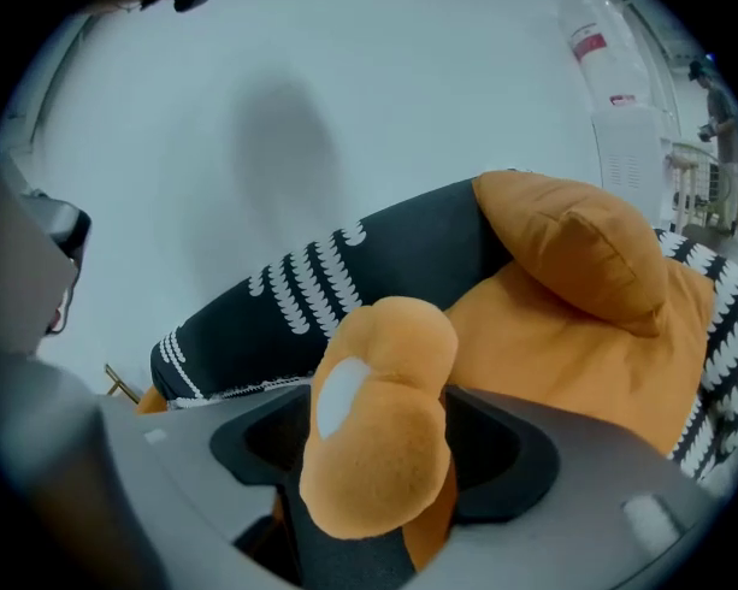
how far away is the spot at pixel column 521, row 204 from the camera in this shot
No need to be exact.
~0.17 meters.

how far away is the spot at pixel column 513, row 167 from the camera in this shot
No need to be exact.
~0.35 meters.

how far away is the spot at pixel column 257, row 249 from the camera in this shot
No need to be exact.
~0.41 meters.

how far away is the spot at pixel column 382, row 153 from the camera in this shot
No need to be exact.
~0.34 meters.

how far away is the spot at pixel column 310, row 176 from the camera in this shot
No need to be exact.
~0.35 meters.

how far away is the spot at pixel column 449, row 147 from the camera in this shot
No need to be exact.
~0.34 meters.

